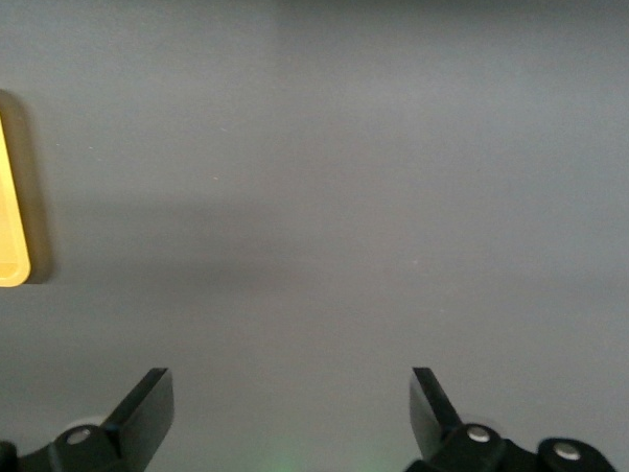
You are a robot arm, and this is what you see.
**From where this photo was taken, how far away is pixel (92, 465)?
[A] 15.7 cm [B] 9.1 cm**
B

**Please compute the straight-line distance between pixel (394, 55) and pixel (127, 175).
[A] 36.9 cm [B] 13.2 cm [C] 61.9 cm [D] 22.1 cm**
A

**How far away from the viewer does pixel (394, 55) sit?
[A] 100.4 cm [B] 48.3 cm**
B

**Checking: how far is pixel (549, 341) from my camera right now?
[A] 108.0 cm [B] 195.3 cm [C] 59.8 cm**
C

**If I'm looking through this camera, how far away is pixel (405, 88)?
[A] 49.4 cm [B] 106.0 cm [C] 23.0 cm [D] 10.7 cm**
A

